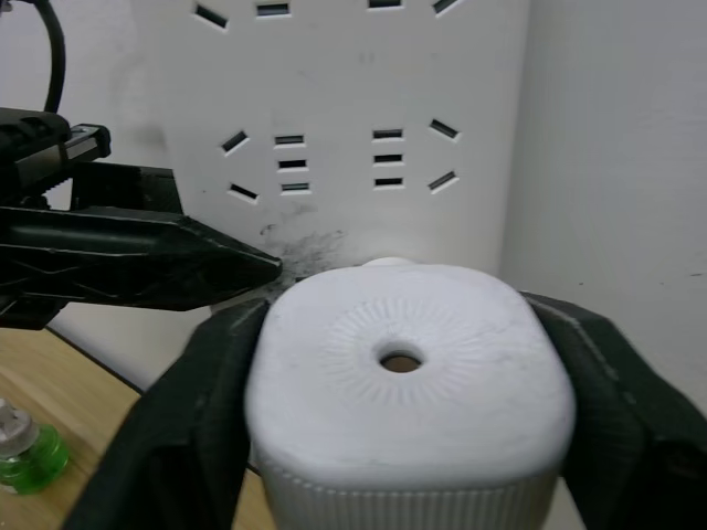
The distance separating the mosquito repellent heater seen at (x=403, y=377) and the surface at (x=126, y=256) is roughly 8 centimeters.
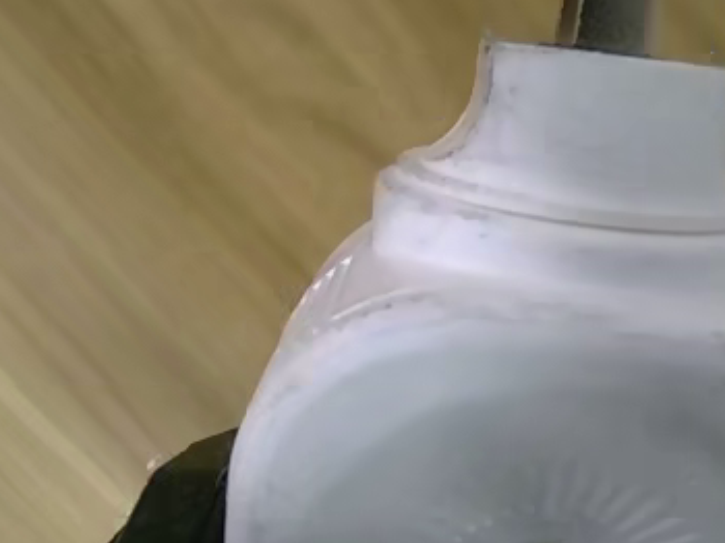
The distance separating the surface at (x=721, y=351) and the surface at (x=367, y=98) is roughly 9 centimeters.
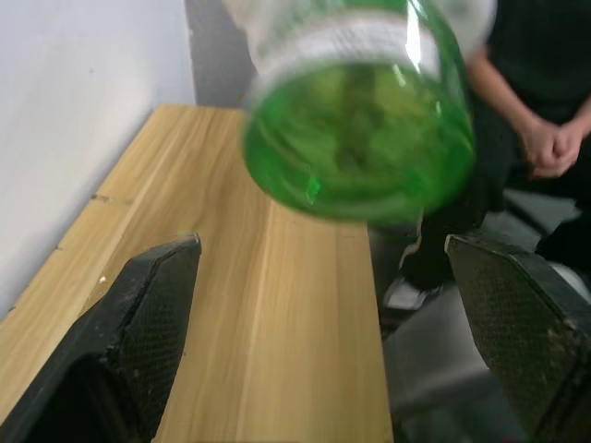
The distance separating the surface at (x=288, y=375) and the surface at (x=246, y=229) is roughly 16 centimeters.
